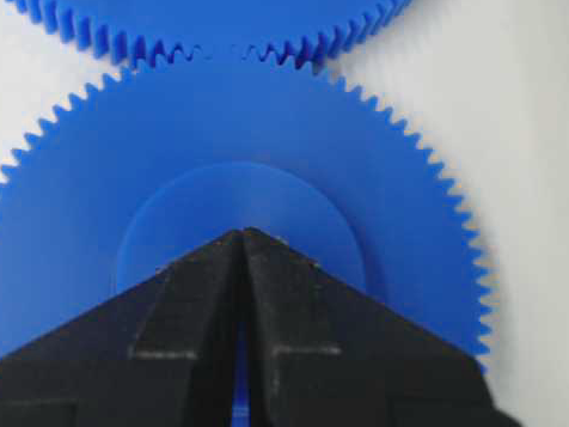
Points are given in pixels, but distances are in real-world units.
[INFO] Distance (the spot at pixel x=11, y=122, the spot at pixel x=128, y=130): 4.7 centimetres.
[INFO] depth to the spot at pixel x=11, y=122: 20.7 centimetres.
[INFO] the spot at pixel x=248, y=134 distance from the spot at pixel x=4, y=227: 6.0 centimetres.
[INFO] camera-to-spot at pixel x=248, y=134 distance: 18.1 centimetres.
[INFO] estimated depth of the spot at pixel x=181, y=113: 18.1 centimetres.
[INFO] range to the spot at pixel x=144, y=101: 18.1 centimetres.
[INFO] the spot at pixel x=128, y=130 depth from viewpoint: 17.9 centimetres.
